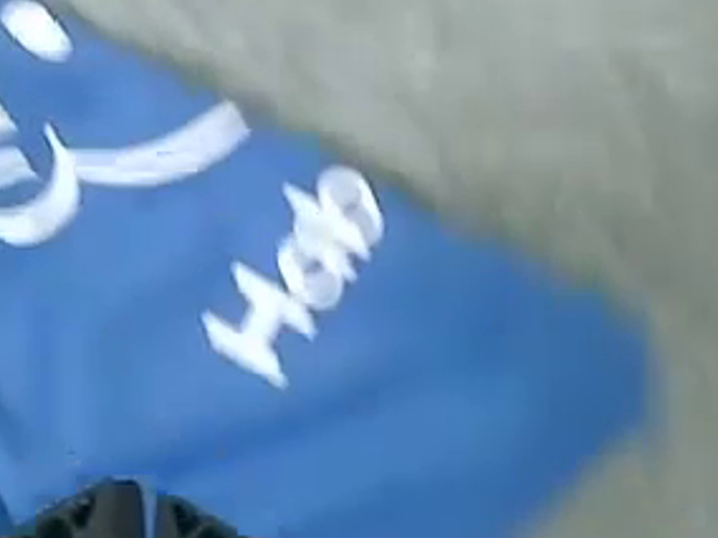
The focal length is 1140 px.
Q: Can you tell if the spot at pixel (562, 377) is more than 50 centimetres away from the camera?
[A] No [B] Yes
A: [A]
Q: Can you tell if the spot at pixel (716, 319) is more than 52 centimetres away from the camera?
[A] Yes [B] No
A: [B]
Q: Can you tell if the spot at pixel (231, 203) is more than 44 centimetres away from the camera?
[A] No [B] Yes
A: [A]
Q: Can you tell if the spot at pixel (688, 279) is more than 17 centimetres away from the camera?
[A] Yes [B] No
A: [A]
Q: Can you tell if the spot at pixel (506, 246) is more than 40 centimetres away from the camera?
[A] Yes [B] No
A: [B]
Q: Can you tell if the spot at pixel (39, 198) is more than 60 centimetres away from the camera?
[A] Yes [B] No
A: [B]
